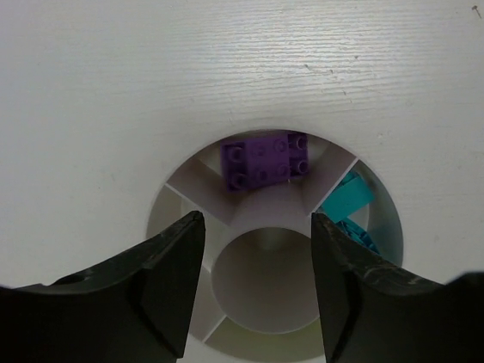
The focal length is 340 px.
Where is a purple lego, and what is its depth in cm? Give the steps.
Location: (254, 162)
Edges: (222, 167), (307, 156)
Span in pixels = √((307 - 222)² + (167 - 156)²) = 86 px
Actual span ≈ 5.8 cm
Distance from the camera = focal length × actual span / span in pixels = 340 × 5.8 / 86 = 22.9 cm
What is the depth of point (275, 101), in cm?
26.0
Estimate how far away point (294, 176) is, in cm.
23.3
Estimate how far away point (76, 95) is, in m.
0.263
